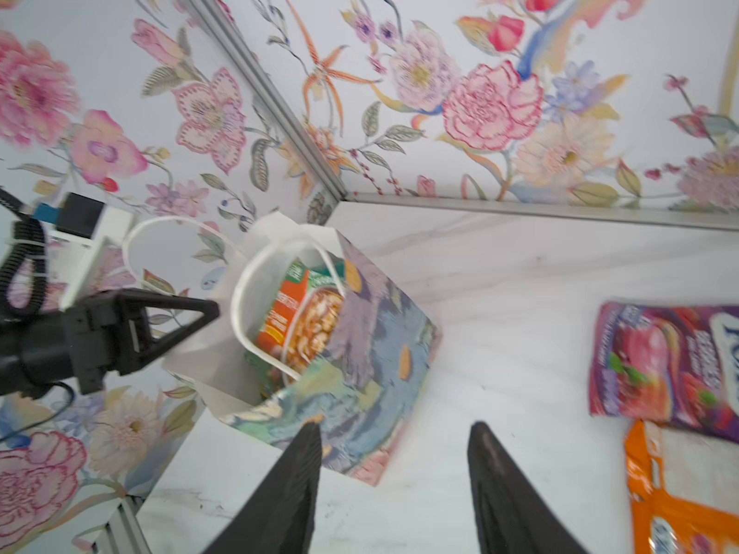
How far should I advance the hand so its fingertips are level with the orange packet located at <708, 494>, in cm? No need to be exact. Approximately 8 centimeters.
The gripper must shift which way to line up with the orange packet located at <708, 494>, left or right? Hmm, right.
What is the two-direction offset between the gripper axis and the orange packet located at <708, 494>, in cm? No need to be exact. Go 27 centimeters to the right and 19 centimeters down.
